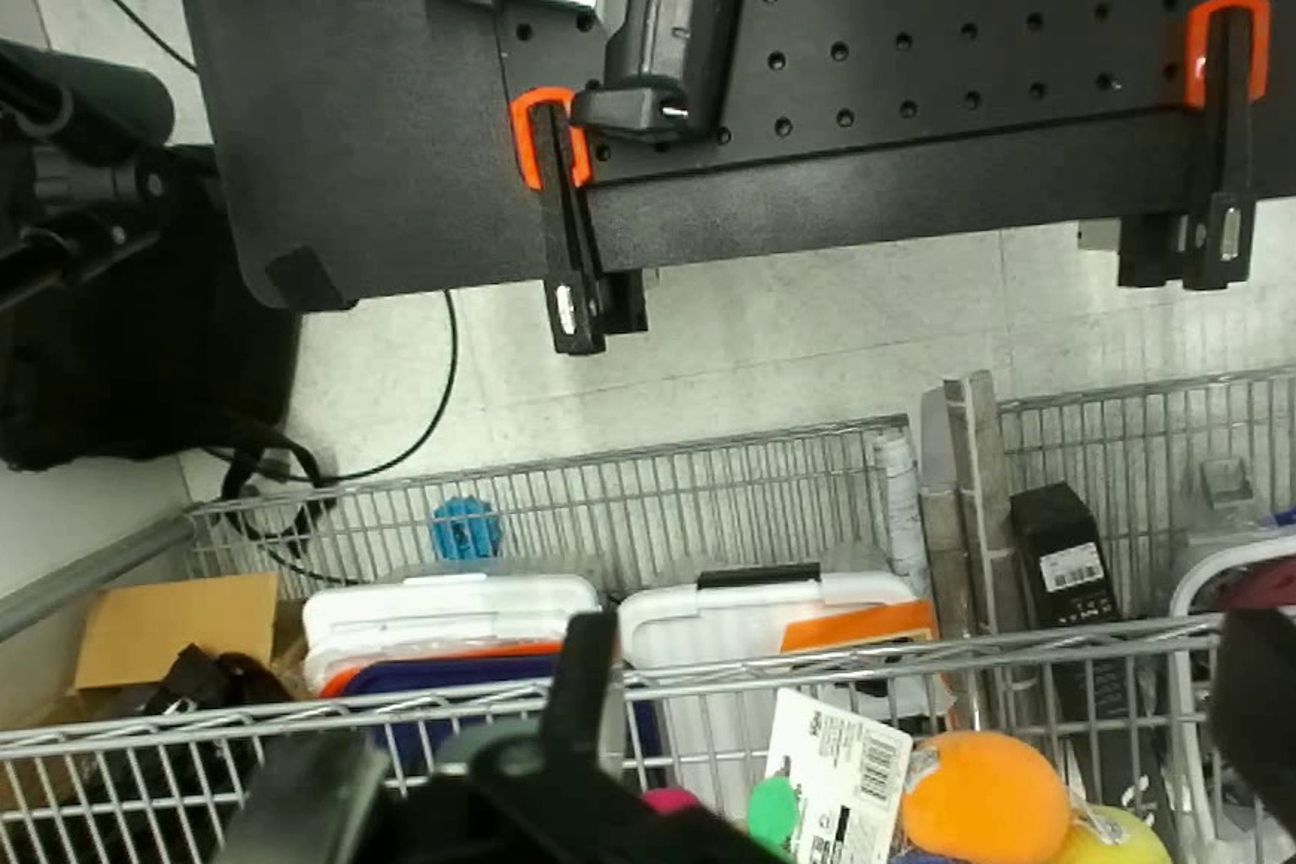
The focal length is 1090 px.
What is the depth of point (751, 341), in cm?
125.8
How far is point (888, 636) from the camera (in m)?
0.974
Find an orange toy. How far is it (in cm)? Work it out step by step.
Position in the image: (985, 802)
Edges: (909, 776), (1069, 824)
Size in pixels = sqrt((1069 - 909)^2 + (824 - 776)^2) = 167 px
Actual size ≈ 7.9 cm
Distance = focal length * actual size / size in pixels = 1090 * 7.9 / 167 = 51.6 cm
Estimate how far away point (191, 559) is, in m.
1.301
